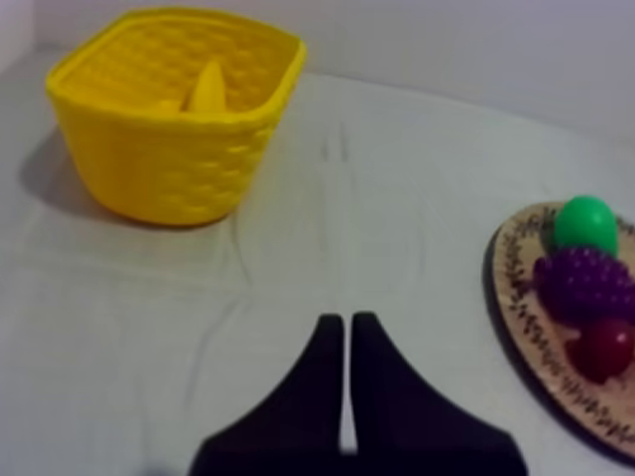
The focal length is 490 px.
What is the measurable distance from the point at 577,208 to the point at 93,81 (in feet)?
1.562

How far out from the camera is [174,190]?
1.191 ft

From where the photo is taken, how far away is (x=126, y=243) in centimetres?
38.1

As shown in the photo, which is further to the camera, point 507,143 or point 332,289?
point 507,143

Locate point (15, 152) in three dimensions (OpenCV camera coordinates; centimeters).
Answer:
(-31.8, -9.0, 44.0)

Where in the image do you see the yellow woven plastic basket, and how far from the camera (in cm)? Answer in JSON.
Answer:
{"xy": [169, 177], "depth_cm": 35.1}

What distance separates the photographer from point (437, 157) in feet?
1.848

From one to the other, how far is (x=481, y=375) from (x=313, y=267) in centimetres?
15.8

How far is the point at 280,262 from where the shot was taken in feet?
1.301

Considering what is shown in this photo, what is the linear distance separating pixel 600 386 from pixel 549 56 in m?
0.509

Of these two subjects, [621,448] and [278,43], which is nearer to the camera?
[621,448]

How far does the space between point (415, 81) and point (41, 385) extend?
1.998 feet

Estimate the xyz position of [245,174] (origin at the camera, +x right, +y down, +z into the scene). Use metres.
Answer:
(-0.057, -0.050, 0.381)

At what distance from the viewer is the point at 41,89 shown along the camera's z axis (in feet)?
1.776

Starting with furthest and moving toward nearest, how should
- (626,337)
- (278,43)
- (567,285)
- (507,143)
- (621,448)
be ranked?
1. (507,143)
2. (278,43)
3. (567,285)
4. (626,337)
5. (621,448)

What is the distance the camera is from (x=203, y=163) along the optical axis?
1.140 feet

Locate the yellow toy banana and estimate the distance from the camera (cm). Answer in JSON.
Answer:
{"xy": [208, 93], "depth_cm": 50.2}

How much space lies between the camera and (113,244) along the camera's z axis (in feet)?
1.236

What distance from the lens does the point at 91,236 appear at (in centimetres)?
38.0
